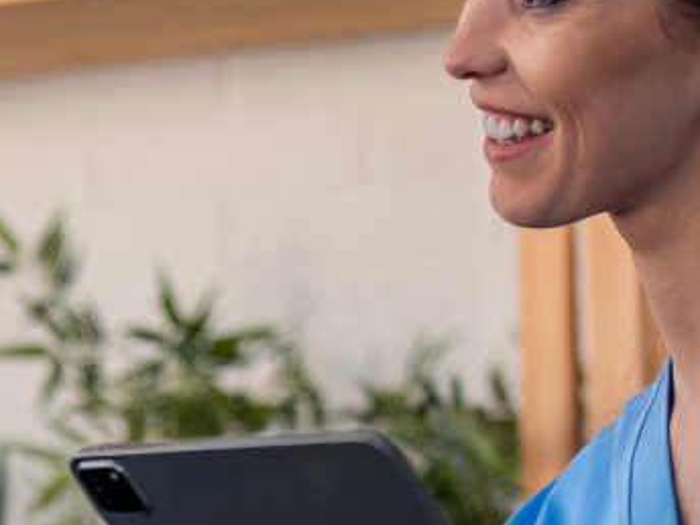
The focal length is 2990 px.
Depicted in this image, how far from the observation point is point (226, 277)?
3.25m

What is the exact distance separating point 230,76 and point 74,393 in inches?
15.3

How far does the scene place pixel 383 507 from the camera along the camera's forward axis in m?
1.19

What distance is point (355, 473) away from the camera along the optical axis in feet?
3.88

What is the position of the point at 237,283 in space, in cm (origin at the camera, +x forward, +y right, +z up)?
(325, -12, -2)

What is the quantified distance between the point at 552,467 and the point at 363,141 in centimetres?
56

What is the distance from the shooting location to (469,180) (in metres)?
3.15

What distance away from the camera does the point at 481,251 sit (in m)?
3.15

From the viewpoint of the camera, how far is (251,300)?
10.6 ft

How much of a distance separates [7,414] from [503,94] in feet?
6.18

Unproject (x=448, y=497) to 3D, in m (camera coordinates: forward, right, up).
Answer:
(2.88, 0.09, -0.22)

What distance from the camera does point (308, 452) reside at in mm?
1194

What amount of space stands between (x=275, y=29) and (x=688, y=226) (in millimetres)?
1650

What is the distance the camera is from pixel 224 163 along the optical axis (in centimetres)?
326

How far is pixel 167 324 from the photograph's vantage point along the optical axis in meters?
3.21

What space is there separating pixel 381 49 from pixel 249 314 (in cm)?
32

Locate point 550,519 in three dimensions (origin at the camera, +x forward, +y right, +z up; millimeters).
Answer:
(1729, 113, -147)

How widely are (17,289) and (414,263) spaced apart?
0.46m
